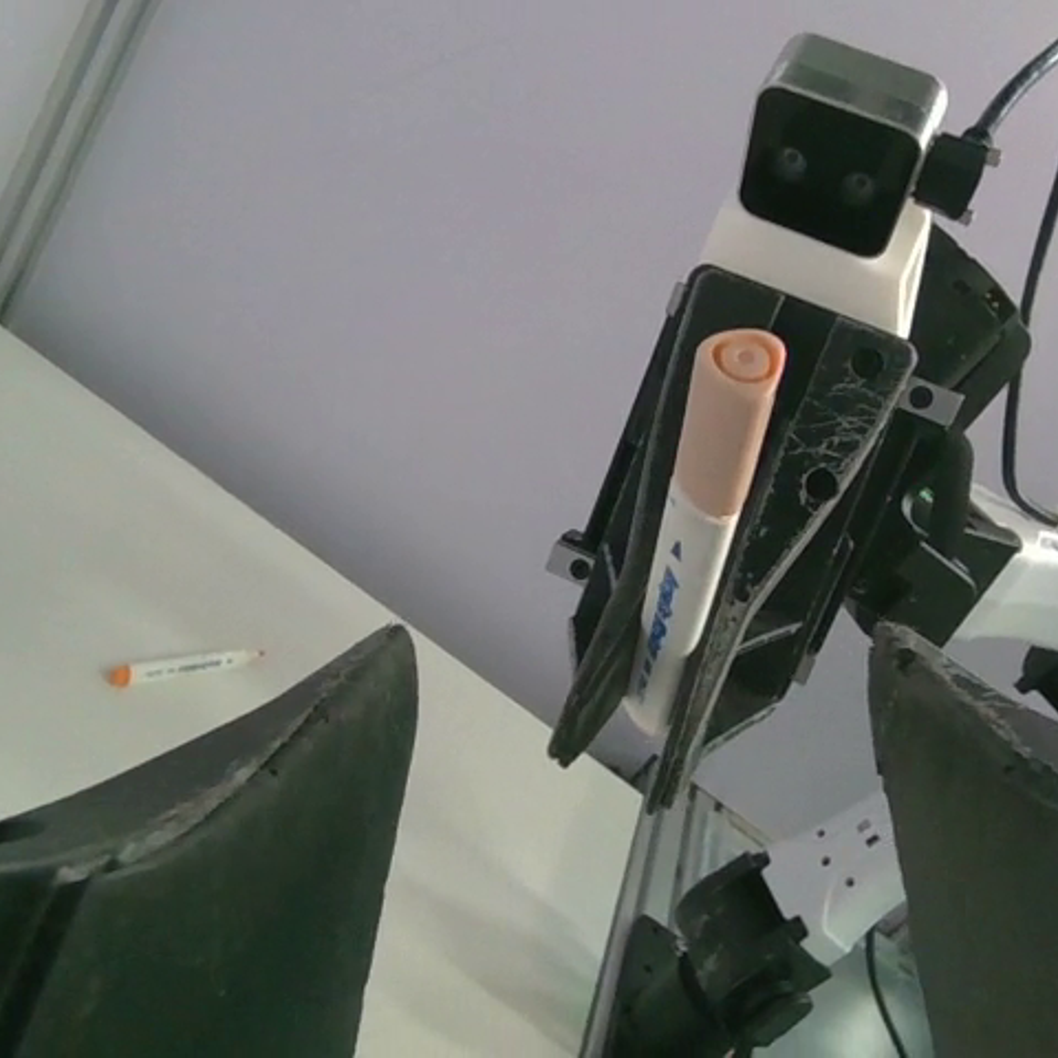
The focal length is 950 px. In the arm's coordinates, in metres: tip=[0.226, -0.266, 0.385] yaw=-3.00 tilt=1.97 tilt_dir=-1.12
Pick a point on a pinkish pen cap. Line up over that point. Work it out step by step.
Pinkish pen cap: pixel (741, 353)
Going straight down, the gripper lands: below the picture
Offset right in the picture ≈ -0.015 m
Offset up in the picture ≈ 0.002 m
Picture right, in the arm's axes = (cos(yaw), sin(yaw)) = (cos(-3.00), sin(-3.00)) = (-0.990, -0.141)
Picture up, in the arm's axes = (-sin(yaw), cos(yaw)) = (0.141, -0.990)
Move = offset right × picture right + offset up × picture up = -0.015 × (-0.990, -0.141) + 0.002 × (0.141, -0.990) = (0.015, 0.000) m
Goal = tip + move = (0.226, -0.266) + (0.015, 0.000) = (0.241, -0.266) m
Distance to move = √(0.015² + 0.000²) = 0.015 m
Lined up to begin with (within 0.02 m)? 0.015 < 0.02, so yes
